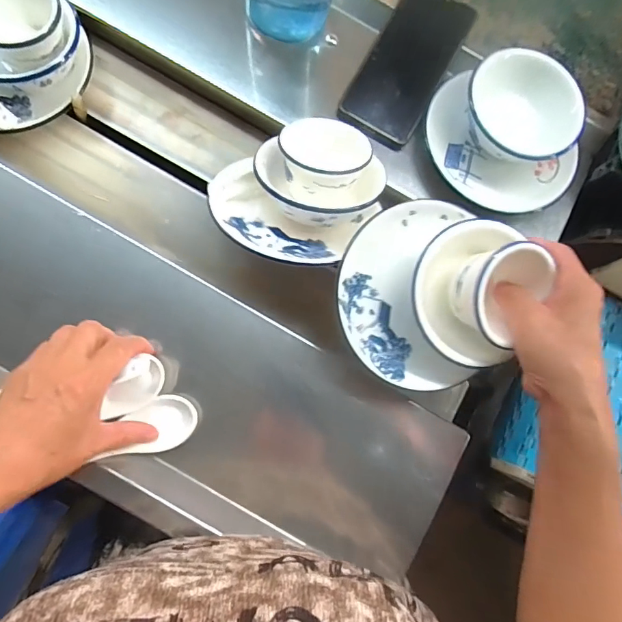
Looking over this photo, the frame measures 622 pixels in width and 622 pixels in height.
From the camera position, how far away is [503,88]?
0.407 meters

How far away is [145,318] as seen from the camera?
39.6 cm

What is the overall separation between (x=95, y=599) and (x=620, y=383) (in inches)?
17.44

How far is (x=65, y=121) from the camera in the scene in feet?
1.361

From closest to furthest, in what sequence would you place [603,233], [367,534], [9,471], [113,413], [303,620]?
[303,620] → [9,471] → [113,413] → [367,534] → [603,233]

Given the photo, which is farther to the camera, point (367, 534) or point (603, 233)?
point (603, 233)

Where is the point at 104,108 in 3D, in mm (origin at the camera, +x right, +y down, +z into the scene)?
(-204, -201, 427)

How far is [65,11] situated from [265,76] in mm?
211

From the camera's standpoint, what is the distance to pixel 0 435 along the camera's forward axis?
0.271m

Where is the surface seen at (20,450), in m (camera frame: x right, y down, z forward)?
(-0.180, 0.087, 0.267)

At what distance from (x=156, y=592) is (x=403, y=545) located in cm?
23.0

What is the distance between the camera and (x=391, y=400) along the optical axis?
1.259ft

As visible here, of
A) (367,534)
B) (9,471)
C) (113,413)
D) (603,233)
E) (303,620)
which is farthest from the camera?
(603,233)

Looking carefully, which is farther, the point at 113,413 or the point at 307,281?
the point at 307,281

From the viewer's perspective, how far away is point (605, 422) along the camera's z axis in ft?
0.909

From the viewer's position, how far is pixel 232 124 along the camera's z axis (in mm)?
449

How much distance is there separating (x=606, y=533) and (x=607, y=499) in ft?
0.080

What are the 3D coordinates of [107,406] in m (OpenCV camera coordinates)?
(-0.160, 0.075, 0.339)

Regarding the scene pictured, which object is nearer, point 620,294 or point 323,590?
point 323,590

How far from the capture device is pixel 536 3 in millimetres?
1626

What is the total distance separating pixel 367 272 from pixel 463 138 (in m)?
0.190

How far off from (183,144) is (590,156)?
42.4cm

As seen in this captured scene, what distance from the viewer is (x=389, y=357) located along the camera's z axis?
35.8 cm
